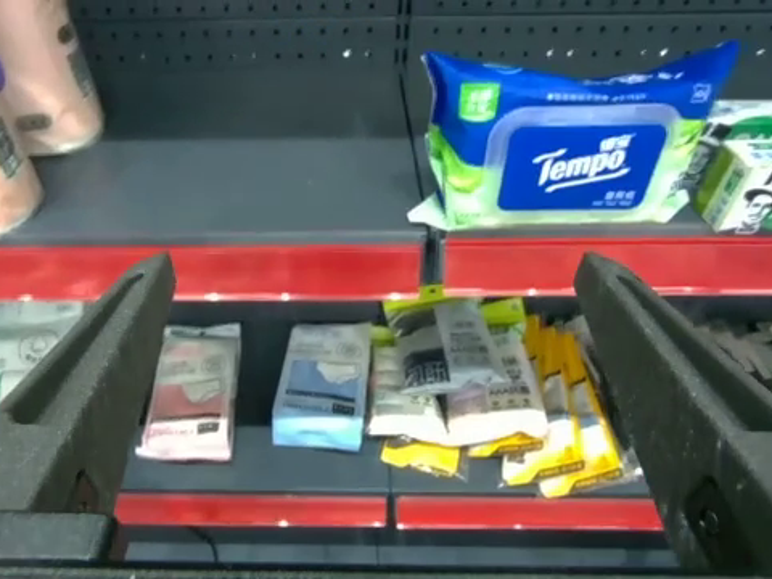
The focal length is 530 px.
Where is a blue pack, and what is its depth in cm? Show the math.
Location: (560, 150)
Edge pixels: (426, 142), (700, 131)
Span in the image = √((700 - 426)² + (142 - 131)²) = 274 px
Actual span ≈ 16.7 cm
Distance from the camera = focal length × actual span / span in the image = 530 × 16.7 / 274 = 32.3 cm
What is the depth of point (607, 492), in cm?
67.4
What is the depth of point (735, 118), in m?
0.38
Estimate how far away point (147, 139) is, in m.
0.47
